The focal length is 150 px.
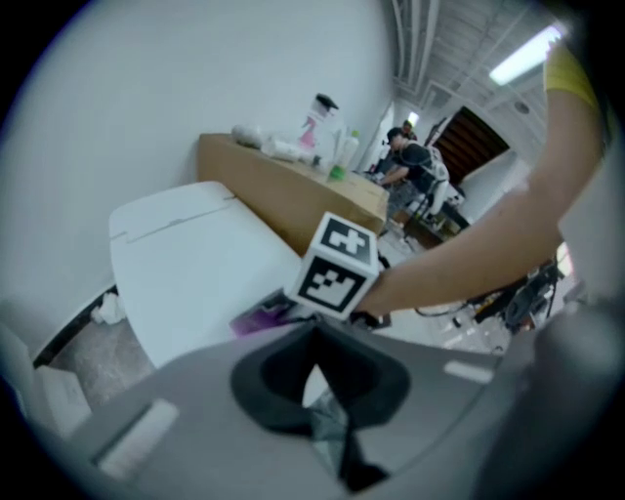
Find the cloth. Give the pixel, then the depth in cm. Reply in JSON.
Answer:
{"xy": [260, 315], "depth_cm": 21.7}

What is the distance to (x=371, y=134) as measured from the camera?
8.348 ft

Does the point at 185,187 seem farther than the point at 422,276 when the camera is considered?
Yes

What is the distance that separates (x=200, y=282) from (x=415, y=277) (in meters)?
0.335

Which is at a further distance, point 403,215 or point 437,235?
point 403,215

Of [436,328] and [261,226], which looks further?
[436,328]

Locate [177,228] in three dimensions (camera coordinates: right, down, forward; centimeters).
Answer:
(-33.7, -5.7, 28.5)

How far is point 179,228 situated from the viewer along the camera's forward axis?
0.942 ft

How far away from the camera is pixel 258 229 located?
0.395m

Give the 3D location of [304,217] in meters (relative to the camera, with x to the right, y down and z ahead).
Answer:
(-0.026, -0.093, 0.397)

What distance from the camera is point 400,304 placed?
0.138 metres

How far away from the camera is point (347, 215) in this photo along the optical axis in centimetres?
34.6

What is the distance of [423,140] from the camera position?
113.20 inches

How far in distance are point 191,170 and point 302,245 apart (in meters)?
0.633

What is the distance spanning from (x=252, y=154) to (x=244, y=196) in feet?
0.456

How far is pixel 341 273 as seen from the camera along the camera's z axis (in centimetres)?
12.1

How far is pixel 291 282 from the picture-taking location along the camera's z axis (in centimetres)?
32.2

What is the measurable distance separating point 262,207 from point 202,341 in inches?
15.13
